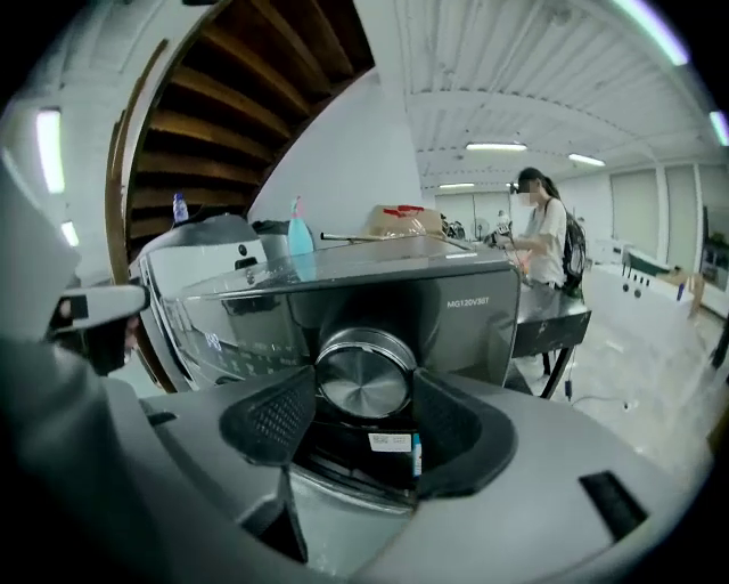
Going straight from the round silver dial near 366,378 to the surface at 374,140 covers 72.3 in.
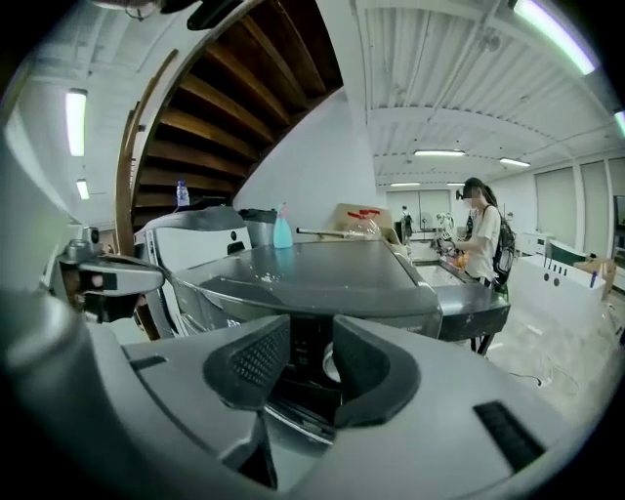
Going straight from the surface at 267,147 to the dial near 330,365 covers 79.6 in.
